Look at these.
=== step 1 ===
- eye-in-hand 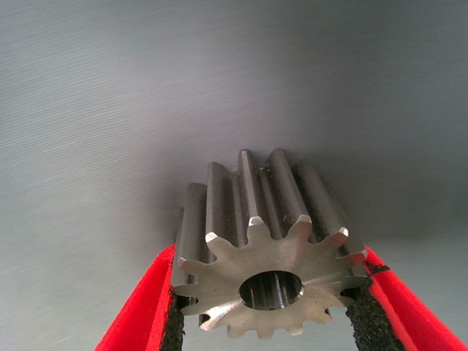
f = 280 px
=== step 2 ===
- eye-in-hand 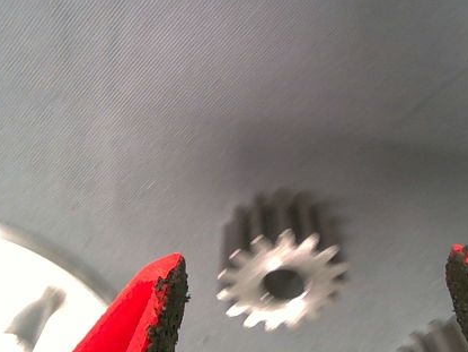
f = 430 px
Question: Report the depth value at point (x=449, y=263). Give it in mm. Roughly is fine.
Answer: 89 millimeters, roughly.

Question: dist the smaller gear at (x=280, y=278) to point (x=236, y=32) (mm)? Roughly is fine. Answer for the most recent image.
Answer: Around 82 millimeters.

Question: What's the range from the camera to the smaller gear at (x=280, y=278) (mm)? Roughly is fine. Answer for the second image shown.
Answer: It's about 148 millimeters away.

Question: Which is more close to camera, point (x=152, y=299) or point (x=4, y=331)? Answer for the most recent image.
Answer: I'd say point (x=152, y=299).

